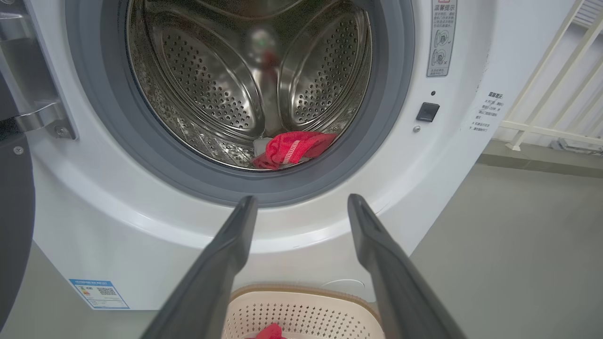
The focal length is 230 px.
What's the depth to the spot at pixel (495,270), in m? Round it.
0.67 metres
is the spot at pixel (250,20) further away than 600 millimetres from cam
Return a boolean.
false
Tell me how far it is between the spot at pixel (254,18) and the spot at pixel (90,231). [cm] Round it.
45 centimetres
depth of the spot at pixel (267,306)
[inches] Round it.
16 inches
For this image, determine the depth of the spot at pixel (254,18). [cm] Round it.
45 centimetres
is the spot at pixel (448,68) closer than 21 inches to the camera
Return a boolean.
true
